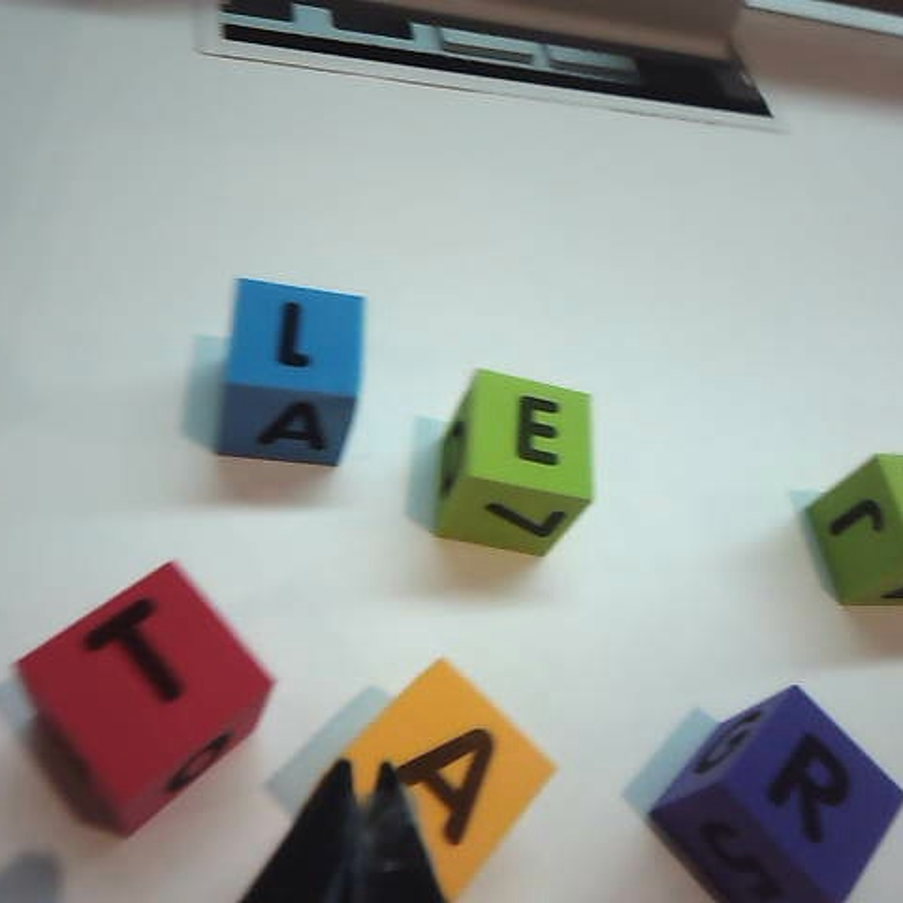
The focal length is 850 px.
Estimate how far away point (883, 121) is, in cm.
64.4
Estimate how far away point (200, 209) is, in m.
0.415
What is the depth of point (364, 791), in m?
0.244
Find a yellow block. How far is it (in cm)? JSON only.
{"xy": [473, 772], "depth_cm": 25.6}
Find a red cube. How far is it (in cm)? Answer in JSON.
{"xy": [151, 687], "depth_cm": 24.3}
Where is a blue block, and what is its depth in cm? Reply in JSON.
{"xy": [777, 809], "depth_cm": 27.5}
